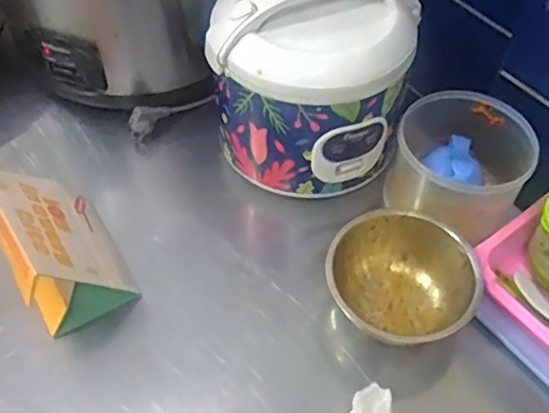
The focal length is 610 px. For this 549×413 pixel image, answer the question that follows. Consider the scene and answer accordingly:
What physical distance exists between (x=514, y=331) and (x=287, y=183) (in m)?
0.332

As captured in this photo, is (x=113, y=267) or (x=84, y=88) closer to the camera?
(x=113, y=267)

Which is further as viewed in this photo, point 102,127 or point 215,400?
point 102,127

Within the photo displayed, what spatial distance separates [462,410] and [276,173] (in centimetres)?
38.1

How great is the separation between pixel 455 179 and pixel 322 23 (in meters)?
0.248

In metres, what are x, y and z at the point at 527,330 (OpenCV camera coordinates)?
(0.289, 0.142, 0.693)

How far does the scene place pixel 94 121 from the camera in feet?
3.122

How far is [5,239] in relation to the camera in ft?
2.227

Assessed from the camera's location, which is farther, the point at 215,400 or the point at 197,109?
the point at 197,109

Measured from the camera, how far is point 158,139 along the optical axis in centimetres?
95.6

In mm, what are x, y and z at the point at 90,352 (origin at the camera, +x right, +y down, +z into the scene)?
(-220, 175, 743)

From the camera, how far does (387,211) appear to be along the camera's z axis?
76.7cm

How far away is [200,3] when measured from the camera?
0.849 meters

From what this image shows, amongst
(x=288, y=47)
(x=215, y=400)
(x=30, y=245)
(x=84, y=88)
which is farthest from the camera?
(x=84, y=88)

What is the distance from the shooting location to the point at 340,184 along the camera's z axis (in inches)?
32.22

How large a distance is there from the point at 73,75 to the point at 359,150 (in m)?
0.428

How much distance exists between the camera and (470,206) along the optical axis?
0.759m

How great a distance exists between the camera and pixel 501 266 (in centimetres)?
77.2

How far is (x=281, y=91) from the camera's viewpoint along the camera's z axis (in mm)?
702

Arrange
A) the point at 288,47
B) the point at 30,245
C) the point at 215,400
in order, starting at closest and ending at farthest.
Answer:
the point at 30,245
the point at 288,47
the point at 215,400

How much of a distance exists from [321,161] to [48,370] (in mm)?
410

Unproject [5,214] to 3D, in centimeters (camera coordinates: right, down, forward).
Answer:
(-29.7, 0.9, 68.8)

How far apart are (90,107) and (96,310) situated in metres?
0.344
